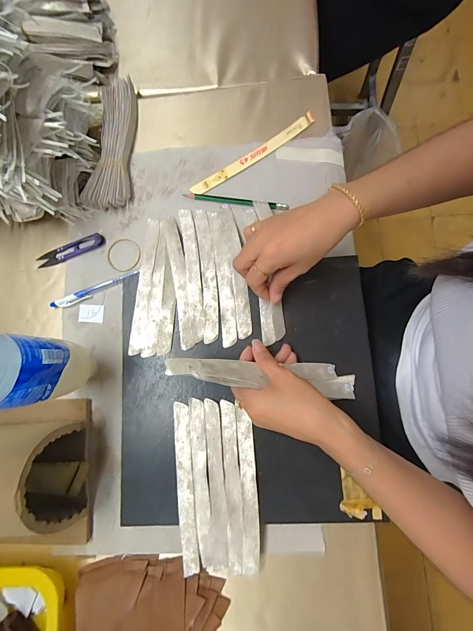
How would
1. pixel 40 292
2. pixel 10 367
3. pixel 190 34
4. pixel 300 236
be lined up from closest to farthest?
pixel 10 367 < pixel 300 236 < pixel 40 292 < pixel 190 34

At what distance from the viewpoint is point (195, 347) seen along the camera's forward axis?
0.38 m

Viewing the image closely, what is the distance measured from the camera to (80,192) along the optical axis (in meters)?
0.44

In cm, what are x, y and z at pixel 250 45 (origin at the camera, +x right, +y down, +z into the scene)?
(2.2, -42.0, 47.8)

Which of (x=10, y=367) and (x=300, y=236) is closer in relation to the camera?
(x=10, y=367)

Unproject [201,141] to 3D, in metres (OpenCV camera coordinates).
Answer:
(-0.053, -0.262, 0.462)

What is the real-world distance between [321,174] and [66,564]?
598 mm

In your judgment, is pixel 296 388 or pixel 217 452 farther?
pixel 217 452

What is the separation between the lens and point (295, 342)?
14.80 inches

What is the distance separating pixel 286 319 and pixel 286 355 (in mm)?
47

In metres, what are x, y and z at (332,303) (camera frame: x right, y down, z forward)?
(0.119, -0.015, 0.381)

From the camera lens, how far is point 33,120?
35.2cm

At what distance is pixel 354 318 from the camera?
0.38m

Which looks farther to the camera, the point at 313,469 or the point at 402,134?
the point at 402,134

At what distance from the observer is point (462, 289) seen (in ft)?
0.79

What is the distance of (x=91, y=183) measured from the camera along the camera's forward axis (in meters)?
0.43

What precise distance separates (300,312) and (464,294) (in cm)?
17.4

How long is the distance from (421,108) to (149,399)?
1.57 metres

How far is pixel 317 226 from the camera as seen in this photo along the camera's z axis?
1.010 feet

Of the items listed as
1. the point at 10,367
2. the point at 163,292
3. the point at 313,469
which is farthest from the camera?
the point at 163,292

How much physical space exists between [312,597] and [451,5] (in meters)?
1.08

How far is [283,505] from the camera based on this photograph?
1.148ft

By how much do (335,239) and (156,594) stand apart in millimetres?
437
